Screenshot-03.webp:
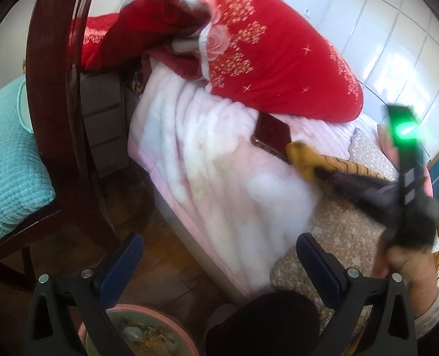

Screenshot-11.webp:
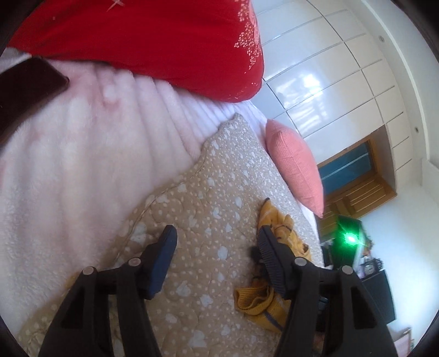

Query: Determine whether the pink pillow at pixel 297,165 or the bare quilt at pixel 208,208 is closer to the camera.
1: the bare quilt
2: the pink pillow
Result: 1
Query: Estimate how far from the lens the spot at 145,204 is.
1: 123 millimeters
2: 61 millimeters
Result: 1
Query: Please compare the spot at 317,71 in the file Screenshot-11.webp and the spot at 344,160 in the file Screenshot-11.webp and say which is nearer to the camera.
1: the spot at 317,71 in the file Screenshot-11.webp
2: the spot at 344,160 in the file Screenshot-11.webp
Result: 1
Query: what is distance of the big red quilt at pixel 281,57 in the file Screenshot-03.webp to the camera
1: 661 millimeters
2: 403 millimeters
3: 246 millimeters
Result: 3
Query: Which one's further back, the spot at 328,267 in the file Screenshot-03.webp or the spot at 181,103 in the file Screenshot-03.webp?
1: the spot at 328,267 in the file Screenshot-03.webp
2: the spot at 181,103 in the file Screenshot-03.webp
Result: 2
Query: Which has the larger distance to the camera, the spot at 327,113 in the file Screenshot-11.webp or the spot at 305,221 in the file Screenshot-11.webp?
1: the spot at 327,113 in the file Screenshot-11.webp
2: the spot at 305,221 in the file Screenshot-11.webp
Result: 1
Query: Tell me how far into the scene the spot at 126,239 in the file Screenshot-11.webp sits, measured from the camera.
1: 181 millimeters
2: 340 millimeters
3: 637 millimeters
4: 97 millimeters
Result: 4
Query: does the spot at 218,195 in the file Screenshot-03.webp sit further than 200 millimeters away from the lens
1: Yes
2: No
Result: 1
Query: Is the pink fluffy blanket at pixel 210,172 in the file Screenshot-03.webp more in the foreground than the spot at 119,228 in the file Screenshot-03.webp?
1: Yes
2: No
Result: 1
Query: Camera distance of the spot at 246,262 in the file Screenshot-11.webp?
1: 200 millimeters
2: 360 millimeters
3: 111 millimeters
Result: 1
